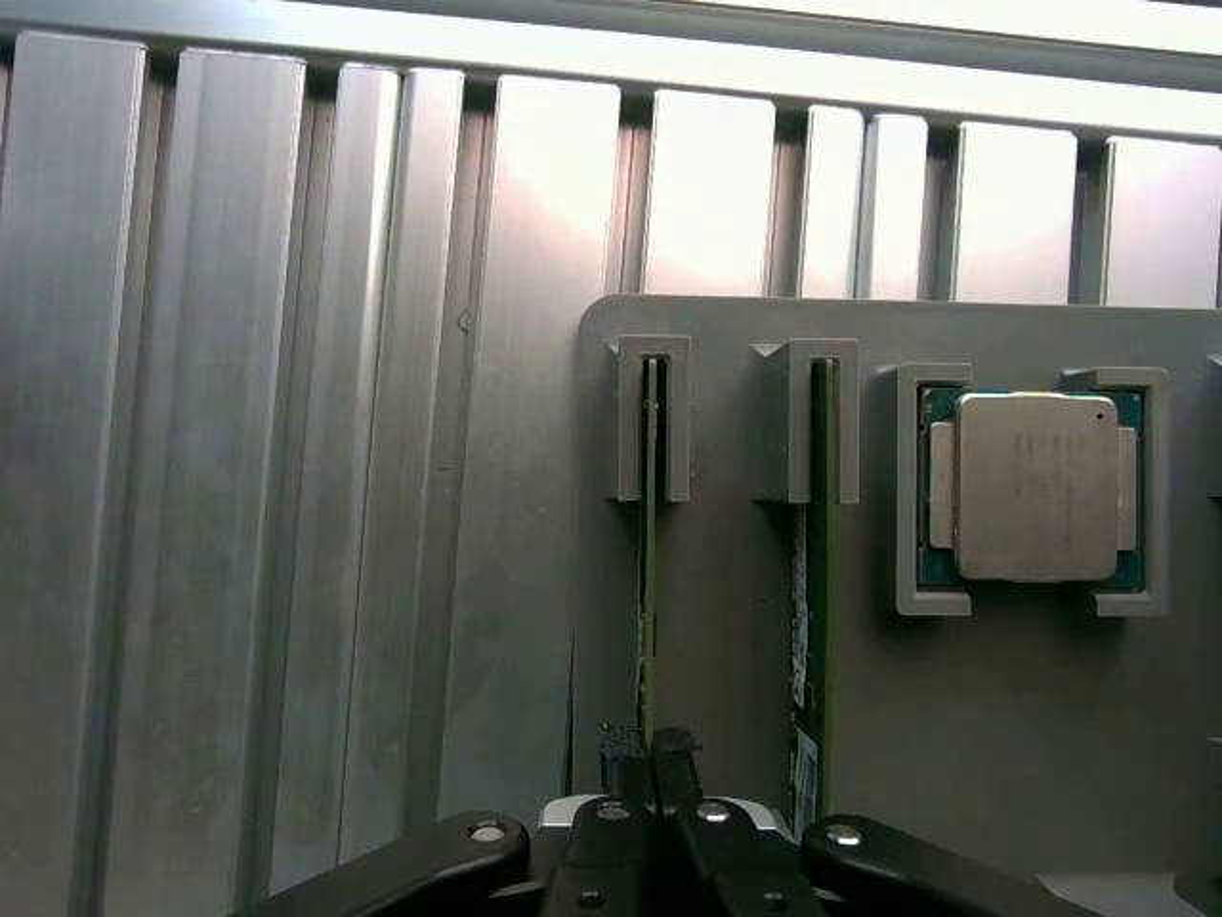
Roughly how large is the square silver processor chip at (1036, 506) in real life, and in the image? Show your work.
Actual size ~ 4.3 cm
Edge pixels: (1036, 394), (1036, 581)
Apparent size = 581 - 394 = 187 px
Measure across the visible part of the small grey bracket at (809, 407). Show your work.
Actual size ~ 3.4 cm
Edge pixels: (809, 339), (809, 499)
Apparent size = 499 - 339 = 160 px
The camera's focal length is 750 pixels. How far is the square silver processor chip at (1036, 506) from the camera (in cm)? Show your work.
Distance = focal length * actual size / apparent size = 750 * 4.3 / 187 = 17.2 cm
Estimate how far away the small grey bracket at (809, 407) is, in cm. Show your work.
Distance = focal length * actual size / apparent size = 750 * 3.4 / 160 = 15.9 cm
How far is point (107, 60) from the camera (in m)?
0.18
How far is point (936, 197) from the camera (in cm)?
19.7
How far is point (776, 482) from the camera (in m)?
0.17
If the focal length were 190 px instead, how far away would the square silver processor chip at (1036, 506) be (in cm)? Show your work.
Distance = focal length * actual size / apparent size = 190 * 4.3 / 187 = 4.4 cm
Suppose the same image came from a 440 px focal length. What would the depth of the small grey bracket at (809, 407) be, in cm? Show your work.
Distance = focal length * actual size / apparent size = 440 * 3.4 / 160 = 9.3 cm
